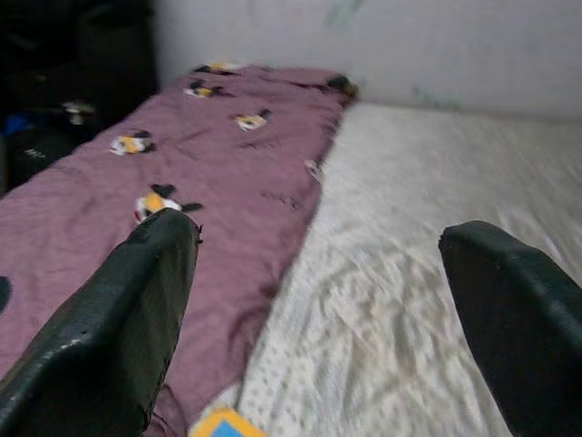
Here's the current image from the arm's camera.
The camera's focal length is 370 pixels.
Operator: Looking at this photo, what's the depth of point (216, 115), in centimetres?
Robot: 110.3 centimetres
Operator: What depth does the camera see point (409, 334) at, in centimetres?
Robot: 51.6 centimetres
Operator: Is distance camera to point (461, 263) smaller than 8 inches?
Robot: Yes
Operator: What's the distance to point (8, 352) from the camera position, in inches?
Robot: 18.0 inches
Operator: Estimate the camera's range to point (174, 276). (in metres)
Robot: 0.080 metres
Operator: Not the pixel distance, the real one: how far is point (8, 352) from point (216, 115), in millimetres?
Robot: 810 millimetres
